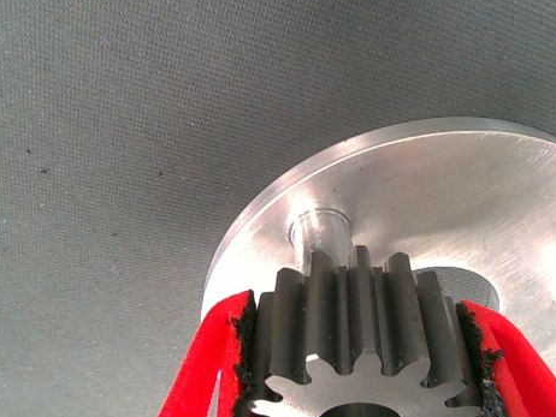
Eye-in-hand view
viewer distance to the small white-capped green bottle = not in frame
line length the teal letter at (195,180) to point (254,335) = no teal letter visible
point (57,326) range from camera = 14.6 cm
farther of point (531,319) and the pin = point (531,319)
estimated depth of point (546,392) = 6.7 cm
